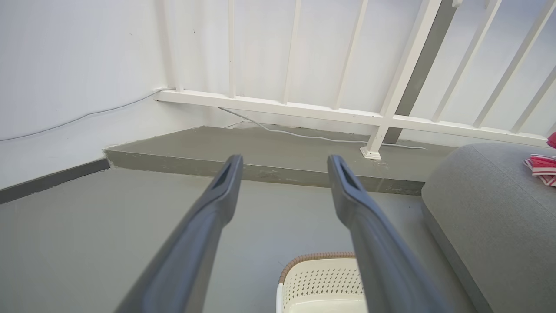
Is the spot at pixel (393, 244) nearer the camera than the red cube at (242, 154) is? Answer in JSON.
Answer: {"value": null}
Would you say the spot at pixel (233, 150) is behind the spot at pixel (55, 19), depth-wise, from the camera's view? Answer in JSON.
Answer: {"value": true}
From where this photo was taken, how far away is the seat at (491, 213), in cm? A rough figure will do. Answer in JSON.
Answer: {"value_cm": 44}
which one closer to camera, the spot at pixel (93, 78) or the spot at pixel (168, 83)? Answer in JSON.
Answer: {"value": "spot at pixel (93, 78)"}
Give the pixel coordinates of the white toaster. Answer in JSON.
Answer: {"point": null}
